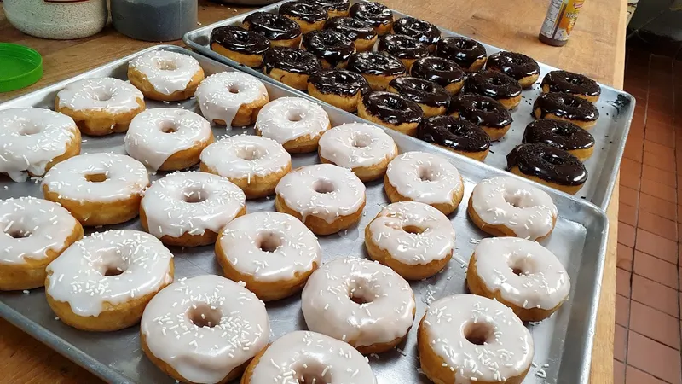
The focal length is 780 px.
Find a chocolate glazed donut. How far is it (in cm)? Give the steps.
Location: (547, 166)
Opposite edges: (507, 154), (586, 179)
Size in the image = √((586 − 507)² + (179 − 154)²) = 83 px
True size ≈ 8.1 cm
Depth = focal length × true size ÷ size in the image = 780 × 8.1 ÷ 83 = 76.1 cm
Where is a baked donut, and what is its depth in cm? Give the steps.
Location: (106, 279)
Opposite edges: (49, 303), (171, 253)
Size in the image = √((171 − 49)² + (303 − 253)²) = 132 px
True size ≈ 9.5 cm
Depth = focal length × true size ÷ size in the image = 780 × 9.5 ÷ 132 = 56.1 cm
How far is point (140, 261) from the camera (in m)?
0.578
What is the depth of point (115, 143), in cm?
72.9
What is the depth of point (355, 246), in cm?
66.7
